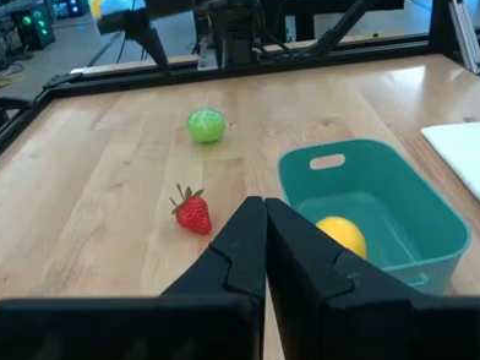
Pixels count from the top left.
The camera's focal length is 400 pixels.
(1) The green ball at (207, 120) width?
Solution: 4.7 cm
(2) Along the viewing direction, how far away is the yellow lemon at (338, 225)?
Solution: 29.9 cm
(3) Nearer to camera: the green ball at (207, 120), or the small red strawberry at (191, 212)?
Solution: the small red strawberry
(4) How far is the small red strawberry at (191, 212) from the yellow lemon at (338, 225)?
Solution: 13.6 cm
